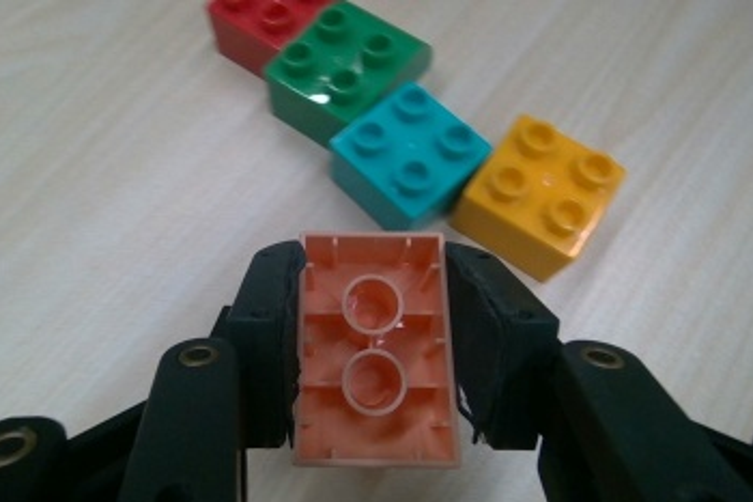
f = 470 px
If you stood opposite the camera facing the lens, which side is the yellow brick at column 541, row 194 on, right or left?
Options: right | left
left
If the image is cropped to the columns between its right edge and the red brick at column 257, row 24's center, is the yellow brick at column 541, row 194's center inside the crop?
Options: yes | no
yes
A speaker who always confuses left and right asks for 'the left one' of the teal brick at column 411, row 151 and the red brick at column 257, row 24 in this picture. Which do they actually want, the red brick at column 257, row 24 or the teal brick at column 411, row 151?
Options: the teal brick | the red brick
the teal brick
